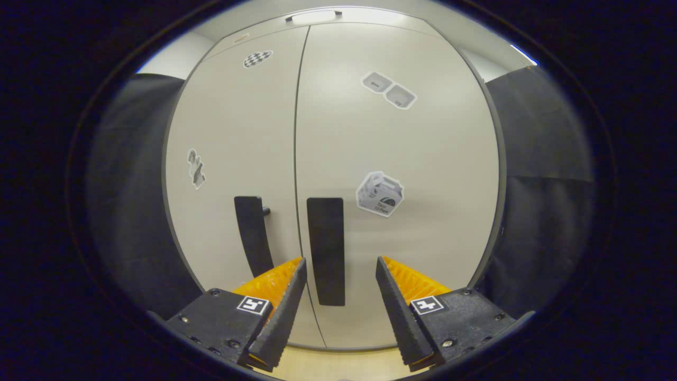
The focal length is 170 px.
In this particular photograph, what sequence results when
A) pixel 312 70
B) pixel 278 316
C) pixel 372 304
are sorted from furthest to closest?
1. pixel 372 304
2. pixel 312 70
3. pixel 278 316

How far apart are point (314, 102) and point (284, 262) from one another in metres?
0.211

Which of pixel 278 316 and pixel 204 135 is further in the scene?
pixel 204 135

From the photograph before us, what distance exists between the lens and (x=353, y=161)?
0.536 feet

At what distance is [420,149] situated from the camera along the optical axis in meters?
0.158

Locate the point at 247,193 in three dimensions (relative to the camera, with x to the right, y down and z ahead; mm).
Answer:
(-104, -1, 171)

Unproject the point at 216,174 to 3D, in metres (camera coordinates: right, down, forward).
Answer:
(-0.153, -0.028, 0.169)

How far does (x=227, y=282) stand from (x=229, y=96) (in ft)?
1.052

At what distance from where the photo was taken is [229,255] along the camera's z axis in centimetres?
18.7

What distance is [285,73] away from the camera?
152 mm

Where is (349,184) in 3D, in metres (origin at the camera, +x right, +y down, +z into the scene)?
(0.010, -0.011, 0.167)

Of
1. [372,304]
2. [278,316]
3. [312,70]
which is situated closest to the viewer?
[278,316]

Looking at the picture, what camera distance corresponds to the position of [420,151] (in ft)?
0.520

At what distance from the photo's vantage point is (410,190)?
16.5 cm

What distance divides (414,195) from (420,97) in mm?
129

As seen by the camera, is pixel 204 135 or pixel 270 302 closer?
pixel 270 302

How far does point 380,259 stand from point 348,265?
0.056 meters

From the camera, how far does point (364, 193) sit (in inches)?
6.59

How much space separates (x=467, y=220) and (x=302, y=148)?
217mm

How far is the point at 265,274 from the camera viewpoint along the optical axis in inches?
4.22

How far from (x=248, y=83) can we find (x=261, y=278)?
25.0 cm

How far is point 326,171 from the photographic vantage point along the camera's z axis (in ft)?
0.544

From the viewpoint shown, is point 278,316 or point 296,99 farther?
point 296,99
